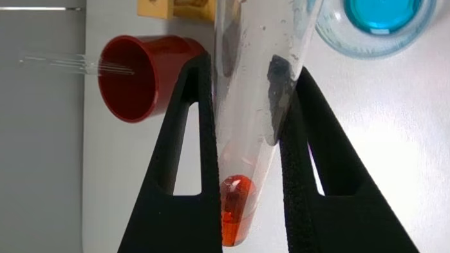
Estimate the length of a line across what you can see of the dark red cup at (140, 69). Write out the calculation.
True size ≈ 8.9 cm
Opposite edges: (112, 112), (163, 36)
Size in pixels = sqrt((163 - 112)^2 + (112 - 36)^2) = 92 px
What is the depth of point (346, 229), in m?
0.073
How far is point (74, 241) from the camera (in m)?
0.625
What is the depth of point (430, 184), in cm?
32.5
